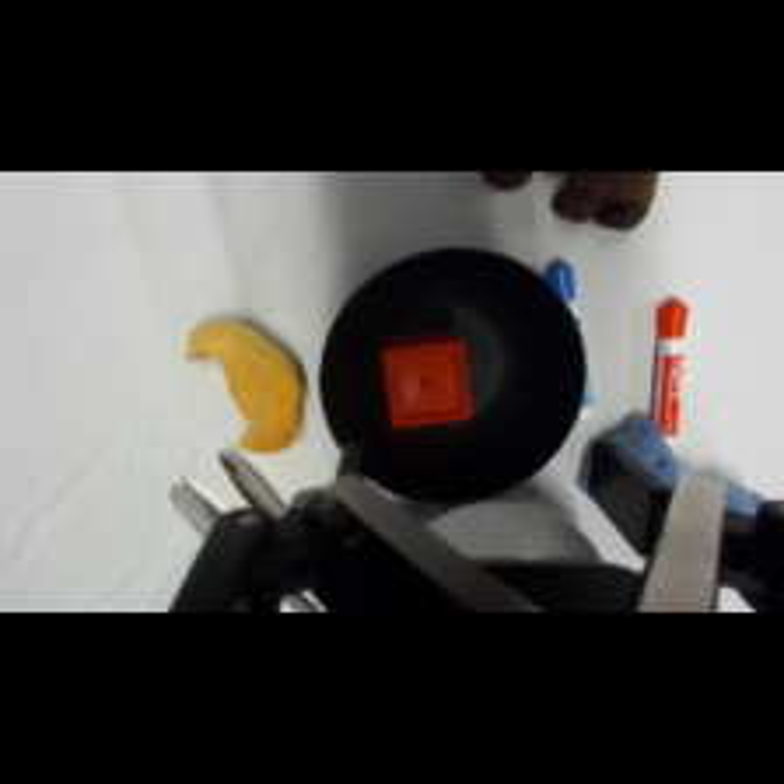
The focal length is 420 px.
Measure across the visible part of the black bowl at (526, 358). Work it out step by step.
Physical size ≈ 17.5 cm
Edge pixels: (323, 376), (582, 376)
Apparent size = 582 - 323 = 259 px
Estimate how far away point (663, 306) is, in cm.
32.8
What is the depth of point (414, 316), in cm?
32.7
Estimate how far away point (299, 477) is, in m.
0.363
